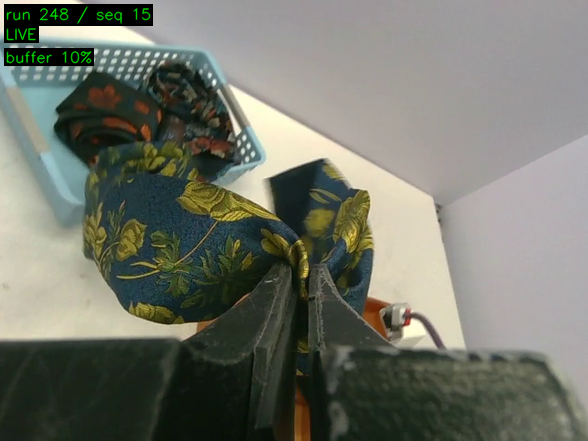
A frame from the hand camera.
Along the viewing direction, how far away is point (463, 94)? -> About 0.785 metres.
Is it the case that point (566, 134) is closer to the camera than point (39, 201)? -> No.
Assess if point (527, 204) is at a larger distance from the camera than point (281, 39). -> Yes.
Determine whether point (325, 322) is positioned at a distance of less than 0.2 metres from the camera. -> Yes.
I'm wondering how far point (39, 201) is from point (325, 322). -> About 0.494 metres.
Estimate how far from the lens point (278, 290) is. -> About 0.111 metres.
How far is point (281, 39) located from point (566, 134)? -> About 0.691 metres.
